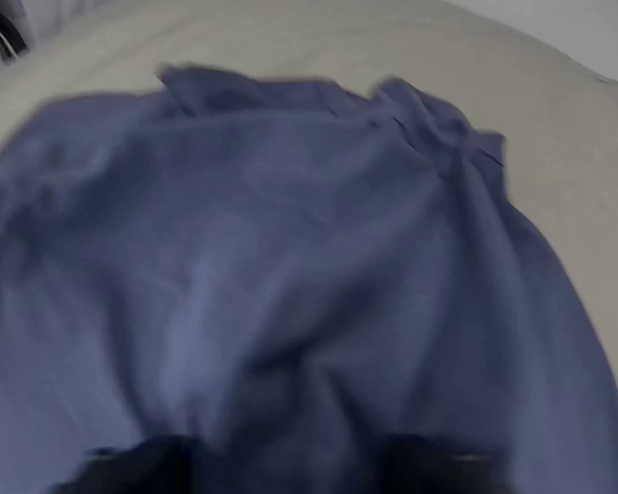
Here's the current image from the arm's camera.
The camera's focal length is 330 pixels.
1. Give the depth of pixel (555, 337) relative to the camera.
a) 6.1 in
b) 12.7 in
a
2. Give the depth of pixel (143, 435) relative to the camera.
a) 9.7 in
b) 4.6 in
b
3. Give the depth of pixel (90, 40) relative to the camera.
a) 11.1 in
b) 22.2 in
c) 15.7 in
c
4. Give the depth of pixel (94, 225) relative to the camera.
a) 11.0 in
b) 6.6 in
b
5. Give the depth of pixel (108, 240) relative to the camera.
a) 6.5 in
b) 3.8 in
a
6. Give the depth of pixel (147, 135) relative to the camera.
a) 3.8 in
b) 5.3 in
c) 7.4 in
c
7. the depth at pixel (151, 230)?
a) 6.7 in
b) 4.0 in
c) 2.4 in
a
